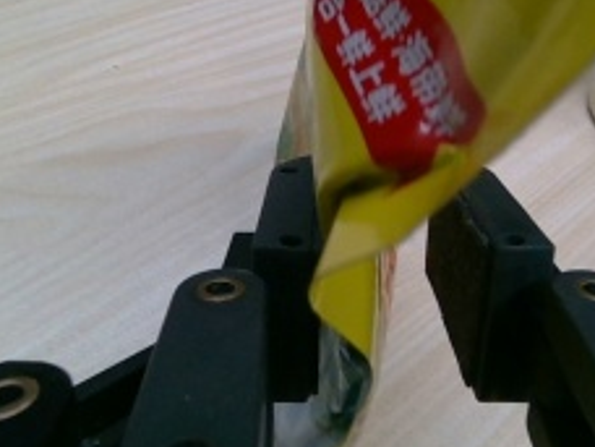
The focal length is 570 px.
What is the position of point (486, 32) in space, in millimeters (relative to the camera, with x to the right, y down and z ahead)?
(15, -15, 42)

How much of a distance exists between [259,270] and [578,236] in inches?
6.92

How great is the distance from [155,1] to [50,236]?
136mm

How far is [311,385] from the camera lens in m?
0.08

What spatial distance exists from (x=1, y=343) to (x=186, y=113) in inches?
4.07

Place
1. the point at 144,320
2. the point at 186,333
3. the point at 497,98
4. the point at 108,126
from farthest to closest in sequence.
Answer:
the point at 108,126, the point at 144,320, the point at 186,333, the point at 497,98

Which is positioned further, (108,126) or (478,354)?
(108,126)

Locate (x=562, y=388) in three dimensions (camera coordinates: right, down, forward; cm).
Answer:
(3.4, 2.1, 7.1)

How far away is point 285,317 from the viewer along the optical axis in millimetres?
79

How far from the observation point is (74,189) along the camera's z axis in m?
0.19

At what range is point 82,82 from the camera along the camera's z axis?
0.714 feet

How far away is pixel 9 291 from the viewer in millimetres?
161

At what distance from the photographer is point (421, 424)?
156 millimetres

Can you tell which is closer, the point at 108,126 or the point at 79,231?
the point at 79,231

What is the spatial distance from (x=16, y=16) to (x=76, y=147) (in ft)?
0.26

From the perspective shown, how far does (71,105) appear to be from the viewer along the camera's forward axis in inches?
8.22

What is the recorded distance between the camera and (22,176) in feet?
0.61

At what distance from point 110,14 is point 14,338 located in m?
0.15

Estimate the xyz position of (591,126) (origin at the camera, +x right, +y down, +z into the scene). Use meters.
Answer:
(0.142, -0.047, 0.262)

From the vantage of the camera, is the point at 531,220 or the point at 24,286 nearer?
the point at 531,220

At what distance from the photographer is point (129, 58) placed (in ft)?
0.76

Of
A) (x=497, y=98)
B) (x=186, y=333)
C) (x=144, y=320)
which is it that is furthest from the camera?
(x=144, y=320)

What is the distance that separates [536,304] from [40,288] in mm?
135
